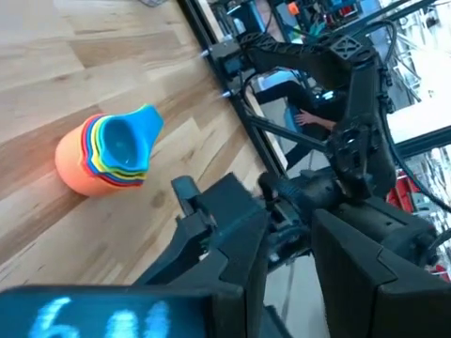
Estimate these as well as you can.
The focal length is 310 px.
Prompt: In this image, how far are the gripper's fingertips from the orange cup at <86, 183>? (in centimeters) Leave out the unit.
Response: 27.4

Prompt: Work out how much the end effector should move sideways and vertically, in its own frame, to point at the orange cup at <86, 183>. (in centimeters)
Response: 19.1 to the left, then 6.1 down

